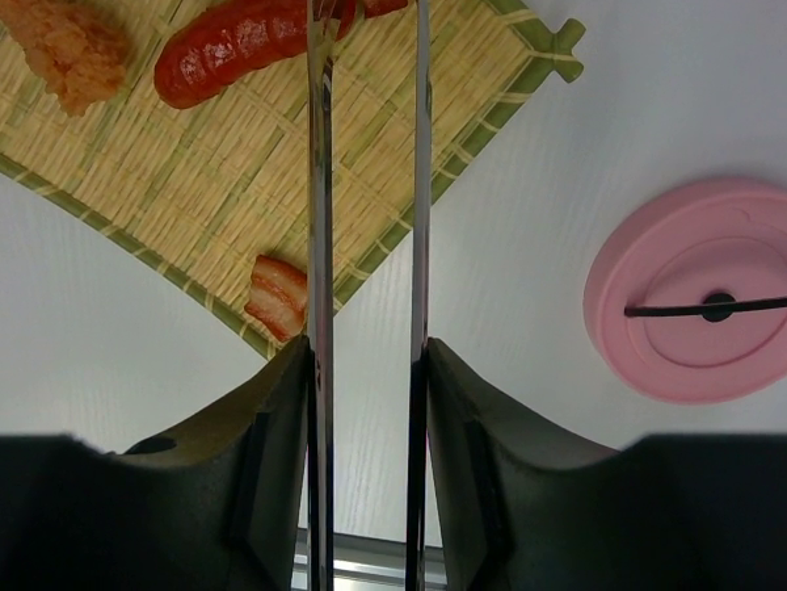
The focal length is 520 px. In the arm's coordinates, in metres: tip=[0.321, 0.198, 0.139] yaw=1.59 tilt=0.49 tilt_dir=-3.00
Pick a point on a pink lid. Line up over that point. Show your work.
Pink lid: pixel (706, 239)
Where the gripper would land: (384, 229)
Offset right in the image ≈ 0.156 m
Offset up in the image ≈ -0.003 m
Image right, in the arm's axes = (cos(yaw), sin(yaw)) = (cos(1.59), sin(1.59)) = (-0.019, 1.000)
Image up, in the arm's axes = (-sin(yaw), cos(yaw)) = (-1.000, -0.019)
Move = offset right × image right + offset up × image up = 0.156 × (-0.019, 1.000) + (-0.003) × (-1.000, -0.019) = (0.000, 0.156) m
Target = tip + move = (0.321, 0.198) + (0.000, 0.156) = (0.321, 0.354) m
Distance to move = √(0.000² + 0.156²) = 0.156 m
Lined up already (within 0.02 m)? 0.156 ≥ 0.02, so no
